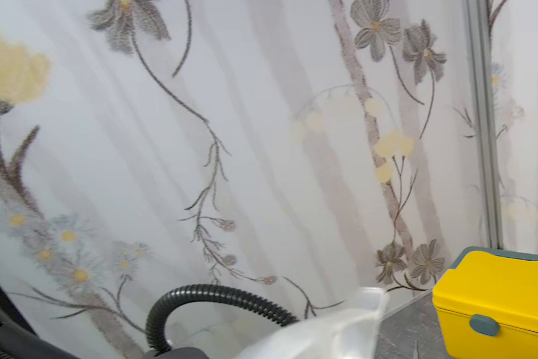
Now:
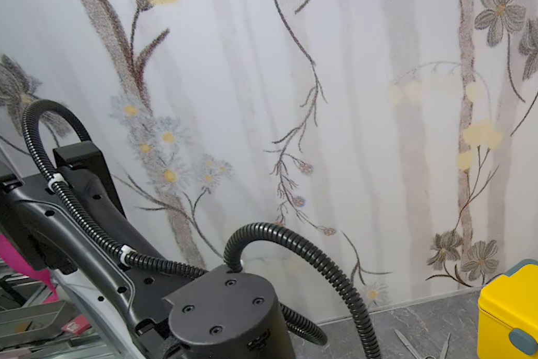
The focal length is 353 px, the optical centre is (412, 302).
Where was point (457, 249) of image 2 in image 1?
[402, 259]
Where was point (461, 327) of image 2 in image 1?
[426, 331]
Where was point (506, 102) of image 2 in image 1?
[406, 108]
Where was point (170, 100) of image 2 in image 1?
[59, 197]
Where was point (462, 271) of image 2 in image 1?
[412, 278]
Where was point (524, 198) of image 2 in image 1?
[449, 192]
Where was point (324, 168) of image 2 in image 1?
[247, 219]
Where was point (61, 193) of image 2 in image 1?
out of view
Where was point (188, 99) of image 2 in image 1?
[81, 191]
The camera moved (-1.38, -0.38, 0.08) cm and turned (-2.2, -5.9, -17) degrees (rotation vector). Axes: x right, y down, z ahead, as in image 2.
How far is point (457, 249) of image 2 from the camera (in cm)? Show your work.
Same point in image 1: (402, 259)
Lens distortion: small
With the camera's turn undone = (402, 259) rotated by (2.2, 5.9, 17) degrees = (453, 249)
Disparity in x = 453 − 457 = -4 px, too small to triangulate
Estimated depth ≈ 84.8 cm
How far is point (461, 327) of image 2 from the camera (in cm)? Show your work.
Same point in image 1: (426, 331)
Lens distortion: small
With the camera's turn undone = (426, 331) rotated by (2.2, 5.9, 17) degrees = (455, 326)
Disparity in x = 455 − 461 = -6 px, too small to triangulate
Estimated depth ≈ 76.1 cm
